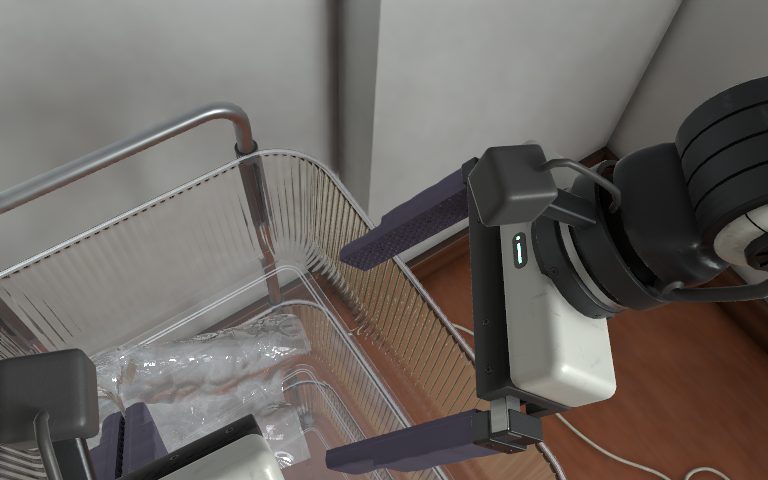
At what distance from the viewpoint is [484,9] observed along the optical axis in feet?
2.609

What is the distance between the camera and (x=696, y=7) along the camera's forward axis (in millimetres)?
1085

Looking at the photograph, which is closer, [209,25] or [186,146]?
[209,25]

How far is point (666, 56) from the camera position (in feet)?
3.874

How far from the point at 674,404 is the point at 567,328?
1069 mm

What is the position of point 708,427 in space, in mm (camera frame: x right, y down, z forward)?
(580, 335, 1218)

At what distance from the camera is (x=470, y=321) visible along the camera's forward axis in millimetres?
1299

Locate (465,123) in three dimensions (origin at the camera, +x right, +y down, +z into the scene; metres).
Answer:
(0.117, -0.168, 0.982)

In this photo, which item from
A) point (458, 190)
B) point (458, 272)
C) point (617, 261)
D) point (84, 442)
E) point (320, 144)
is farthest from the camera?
point (458, 272)

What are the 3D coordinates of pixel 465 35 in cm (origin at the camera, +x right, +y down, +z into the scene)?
(9.7, -24.4, 81.3)

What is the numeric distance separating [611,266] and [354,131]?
65.5cm

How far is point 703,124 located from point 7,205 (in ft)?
1.330

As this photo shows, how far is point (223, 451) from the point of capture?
26.6 cm

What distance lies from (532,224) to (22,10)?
470 mm

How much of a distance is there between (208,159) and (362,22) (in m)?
0.255

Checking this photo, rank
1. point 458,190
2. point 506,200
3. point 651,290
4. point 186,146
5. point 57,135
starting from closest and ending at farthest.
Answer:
1. point 506,200
2. point 651,290
3. point 458,190
4. point 57,135
5. point 186,146

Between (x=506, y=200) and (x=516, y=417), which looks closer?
(x=506, y=200)

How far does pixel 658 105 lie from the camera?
124.9 cm

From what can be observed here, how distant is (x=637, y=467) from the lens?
1.173m

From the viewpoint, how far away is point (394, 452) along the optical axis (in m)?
0.359

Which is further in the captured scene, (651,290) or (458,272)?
(458,272)

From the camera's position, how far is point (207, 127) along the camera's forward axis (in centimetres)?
79.1

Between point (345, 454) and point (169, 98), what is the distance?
47.7 cm
